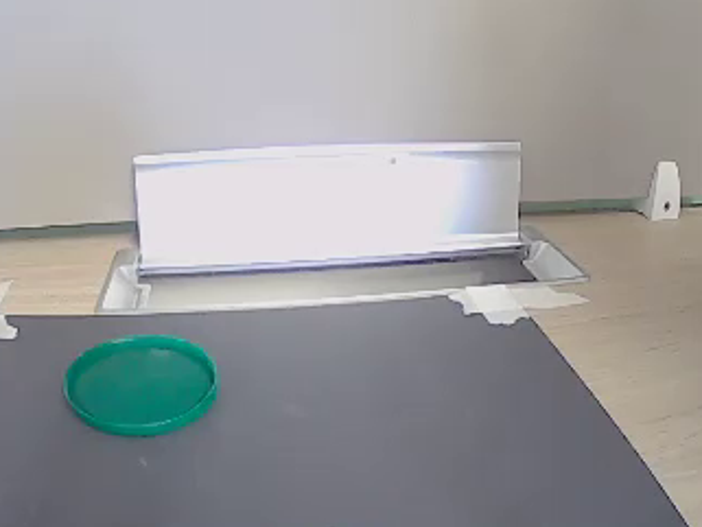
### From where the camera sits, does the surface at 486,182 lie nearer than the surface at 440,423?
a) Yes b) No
b) No

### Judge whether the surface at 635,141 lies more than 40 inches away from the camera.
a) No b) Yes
a) No

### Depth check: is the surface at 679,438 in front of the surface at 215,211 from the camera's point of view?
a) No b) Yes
b) Yes

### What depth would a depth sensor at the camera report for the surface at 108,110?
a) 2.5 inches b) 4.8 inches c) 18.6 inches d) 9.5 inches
c) 18.6 inches

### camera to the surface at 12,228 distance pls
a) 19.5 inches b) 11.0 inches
a) 19.5 inches

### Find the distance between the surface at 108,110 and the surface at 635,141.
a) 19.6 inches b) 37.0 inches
a) 19.6 inches

